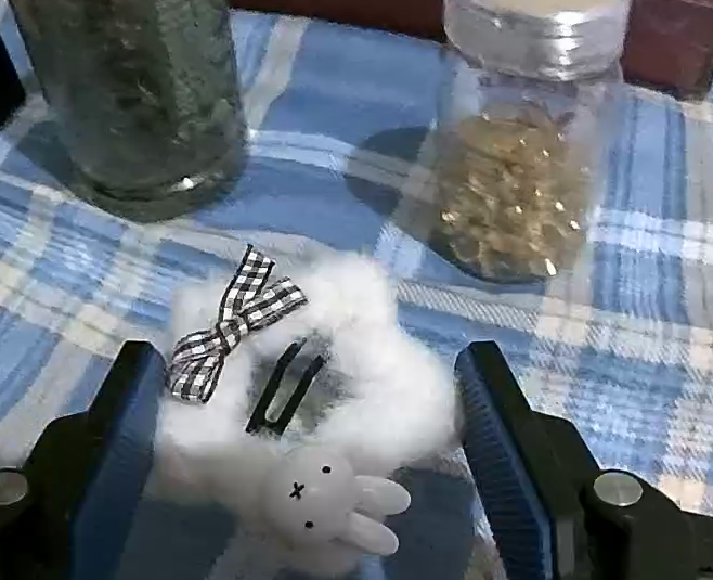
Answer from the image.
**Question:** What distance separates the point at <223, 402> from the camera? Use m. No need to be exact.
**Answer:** 0.12 m

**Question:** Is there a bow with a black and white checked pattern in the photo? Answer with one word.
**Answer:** Yes

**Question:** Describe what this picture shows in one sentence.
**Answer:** A gripper's two jaws are on either side of a fluffy white item with a checked bow and a small white bunny face, on a blue plaid cloth with two glass containers behind it.

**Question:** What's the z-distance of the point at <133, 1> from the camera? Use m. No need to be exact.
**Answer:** 0.14 m

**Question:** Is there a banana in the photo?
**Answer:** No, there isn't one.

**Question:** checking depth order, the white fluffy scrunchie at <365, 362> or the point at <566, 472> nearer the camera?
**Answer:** The point at <566, 472>

